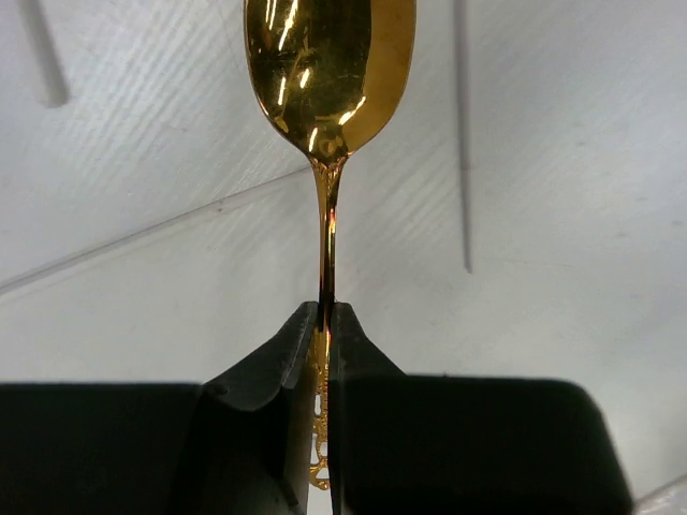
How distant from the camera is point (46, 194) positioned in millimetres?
158

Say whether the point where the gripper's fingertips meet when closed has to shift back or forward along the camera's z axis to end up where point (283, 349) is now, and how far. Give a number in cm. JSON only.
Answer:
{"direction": "back", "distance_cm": 4.9}

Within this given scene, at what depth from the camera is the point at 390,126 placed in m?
0.156

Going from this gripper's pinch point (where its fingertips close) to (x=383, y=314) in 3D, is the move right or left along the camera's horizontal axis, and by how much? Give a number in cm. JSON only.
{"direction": "right", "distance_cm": 2.7}

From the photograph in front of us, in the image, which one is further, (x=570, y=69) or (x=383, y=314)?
(x=383, y=314)

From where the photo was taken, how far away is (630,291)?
8.07 inches

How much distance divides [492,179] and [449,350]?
0.091 m

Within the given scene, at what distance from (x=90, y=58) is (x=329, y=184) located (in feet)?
0.297

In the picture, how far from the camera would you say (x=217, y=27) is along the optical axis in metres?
0.136

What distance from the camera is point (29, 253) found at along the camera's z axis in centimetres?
17.0

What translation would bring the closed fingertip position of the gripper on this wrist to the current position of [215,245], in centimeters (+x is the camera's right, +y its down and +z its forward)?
(-4.6, -2.5, 2.5)

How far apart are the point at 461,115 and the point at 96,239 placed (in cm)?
15.2

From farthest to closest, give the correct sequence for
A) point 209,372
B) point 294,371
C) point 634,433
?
point 209,372 → point 294,371 → point 634,433

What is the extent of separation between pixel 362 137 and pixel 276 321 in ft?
0.345

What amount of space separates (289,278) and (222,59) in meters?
0.090

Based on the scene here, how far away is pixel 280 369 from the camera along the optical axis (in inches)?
3.51

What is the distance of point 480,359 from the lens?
8.67 inches

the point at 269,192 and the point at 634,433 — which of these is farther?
the point at 269,192

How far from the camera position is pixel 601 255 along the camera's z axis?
0.193 meters

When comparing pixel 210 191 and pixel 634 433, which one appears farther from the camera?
pixel 210 191

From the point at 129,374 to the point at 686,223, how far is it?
272mm

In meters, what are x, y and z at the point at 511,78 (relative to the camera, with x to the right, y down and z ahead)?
(0.063, -0.067, 0.151)

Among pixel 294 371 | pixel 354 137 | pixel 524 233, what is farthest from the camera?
pixel 524 233

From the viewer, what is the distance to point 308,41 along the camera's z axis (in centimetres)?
10.9

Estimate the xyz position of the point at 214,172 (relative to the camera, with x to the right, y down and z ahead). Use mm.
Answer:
(-48, -35, 159)

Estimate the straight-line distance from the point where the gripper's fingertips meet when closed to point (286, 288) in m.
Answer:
0.043

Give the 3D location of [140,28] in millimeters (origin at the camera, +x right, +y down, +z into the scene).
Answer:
(-64, -76, 134)
